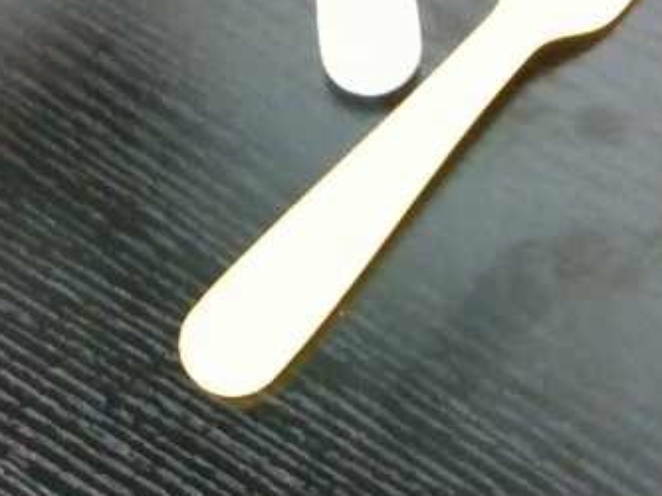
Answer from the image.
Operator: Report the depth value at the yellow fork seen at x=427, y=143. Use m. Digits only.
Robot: 0.272
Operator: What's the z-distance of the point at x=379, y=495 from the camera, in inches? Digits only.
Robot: 9.8
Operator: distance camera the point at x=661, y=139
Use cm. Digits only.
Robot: 27.7
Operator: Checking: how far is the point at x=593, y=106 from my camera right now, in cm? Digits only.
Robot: 28.1
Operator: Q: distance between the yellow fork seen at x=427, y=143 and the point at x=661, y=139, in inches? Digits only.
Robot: 2.1
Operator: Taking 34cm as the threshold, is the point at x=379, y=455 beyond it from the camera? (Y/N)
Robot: N
